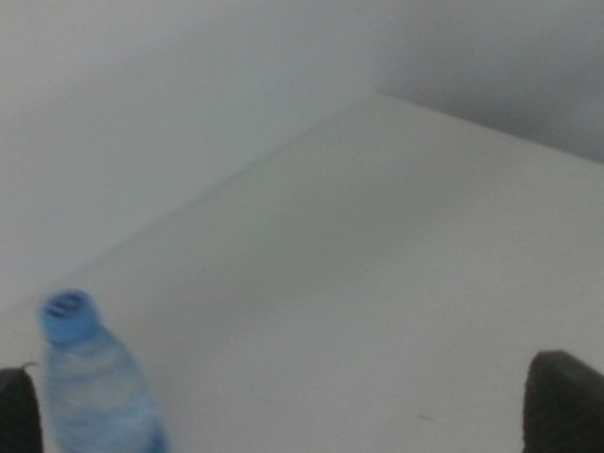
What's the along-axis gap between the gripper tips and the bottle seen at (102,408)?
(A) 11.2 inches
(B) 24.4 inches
A
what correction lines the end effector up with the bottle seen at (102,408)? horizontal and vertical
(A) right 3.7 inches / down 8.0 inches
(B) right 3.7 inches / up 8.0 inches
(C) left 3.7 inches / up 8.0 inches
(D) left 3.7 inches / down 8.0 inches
D
